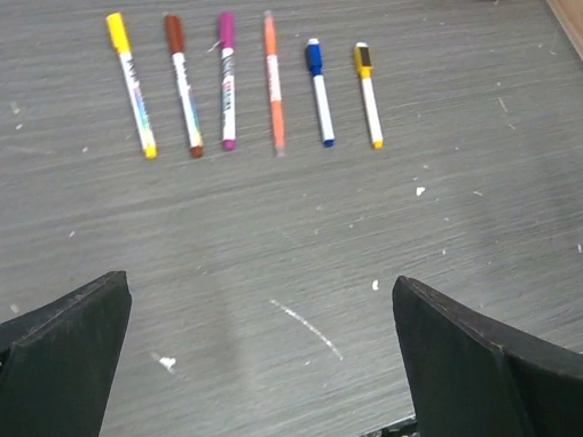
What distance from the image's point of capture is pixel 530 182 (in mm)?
481

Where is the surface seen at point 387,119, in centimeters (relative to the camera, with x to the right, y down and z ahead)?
(9.5, -9.8, 45.5)

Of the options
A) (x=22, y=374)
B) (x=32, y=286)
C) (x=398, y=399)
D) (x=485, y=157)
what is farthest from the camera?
(x=485, y=157)

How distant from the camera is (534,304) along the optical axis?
17.42 inches

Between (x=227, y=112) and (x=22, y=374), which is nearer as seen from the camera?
(x=22, y=374)

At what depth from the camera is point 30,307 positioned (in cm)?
32.6

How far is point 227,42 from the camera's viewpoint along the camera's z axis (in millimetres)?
420

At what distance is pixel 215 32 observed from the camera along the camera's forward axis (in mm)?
430

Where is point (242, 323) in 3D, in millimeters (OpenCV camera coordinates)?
(-41, 86, 365)

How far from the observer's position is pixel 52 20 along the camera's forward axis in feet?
1.279

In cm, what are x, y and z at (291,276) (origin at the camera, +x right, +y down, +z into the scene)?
(0.0, 5.0, 38.6)

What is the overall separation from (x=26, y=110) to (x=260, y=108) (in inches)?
7.90

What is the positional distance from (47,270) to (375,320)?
273 mm

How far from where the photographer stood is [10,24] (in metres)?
0.379

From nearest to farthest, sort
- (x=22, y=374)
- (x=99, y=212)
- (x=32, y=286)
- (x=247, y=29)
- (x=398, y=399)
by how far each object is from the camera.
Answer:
(x=22, y=374) < (x=32, y=286) < (x=99, y=212) < (x=398, y=399) < (x=247, y=29)

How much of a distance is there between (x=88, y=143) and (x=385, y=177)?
0.885ft

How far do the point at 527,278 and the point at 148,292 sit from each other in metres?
0.359

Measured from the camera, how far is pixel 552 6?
55.6 cm

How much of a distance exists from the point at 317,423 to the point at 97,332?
11.37 inches

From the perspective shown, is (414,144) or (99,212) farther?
(414,144)

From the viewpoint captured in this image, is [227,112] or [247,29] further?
[247,29]

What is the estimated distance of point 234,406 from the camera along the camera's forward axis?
0.346 metres

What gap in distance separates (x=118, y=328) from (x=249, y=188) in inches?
10.69
